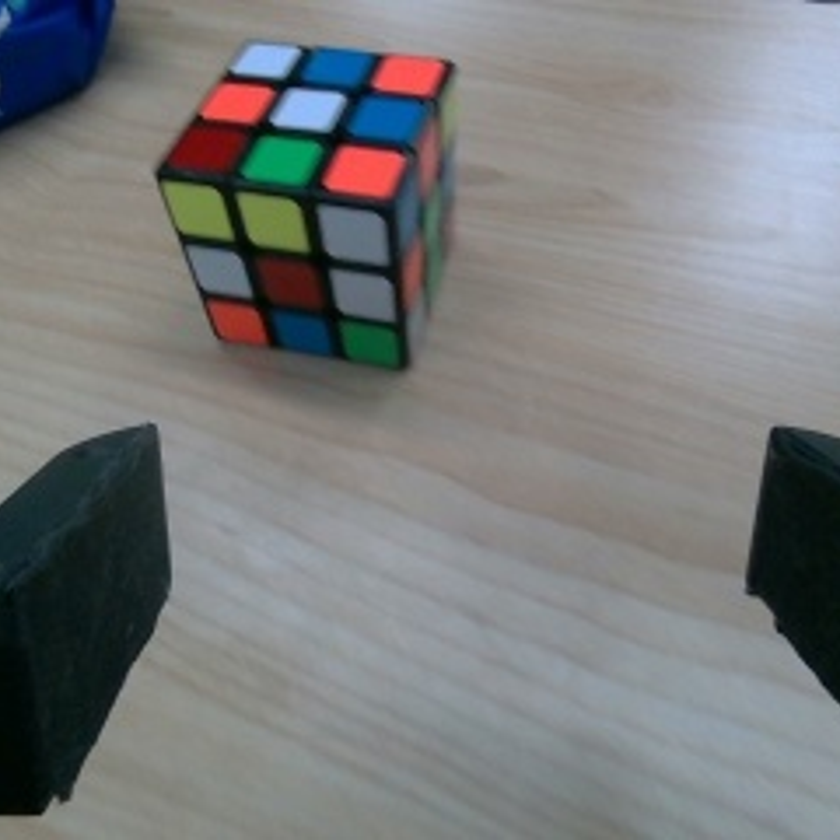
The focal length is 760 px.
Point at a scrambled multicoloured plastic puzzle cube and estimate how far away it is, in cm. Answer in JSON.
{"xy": [309, 166], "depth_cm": 16.6}
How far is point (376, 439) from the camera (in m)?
0.19
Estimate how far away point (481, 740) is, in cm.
14.9
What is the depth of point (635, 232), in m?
0.23
